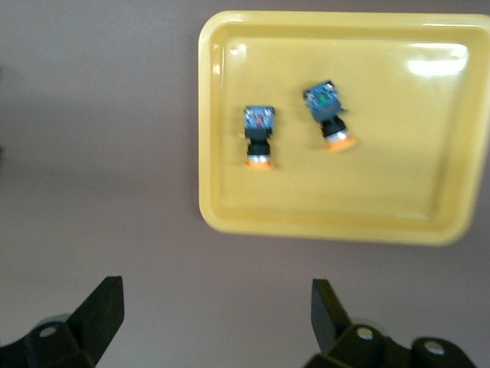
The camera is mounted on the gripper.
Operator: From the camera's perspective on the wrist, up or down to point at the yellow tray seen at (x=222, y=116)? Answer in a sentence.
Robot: Shift up, then it points at the yellow tray.
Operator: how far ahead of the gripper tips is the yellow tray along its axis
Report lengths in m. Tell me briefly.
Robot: 0.262 m more.
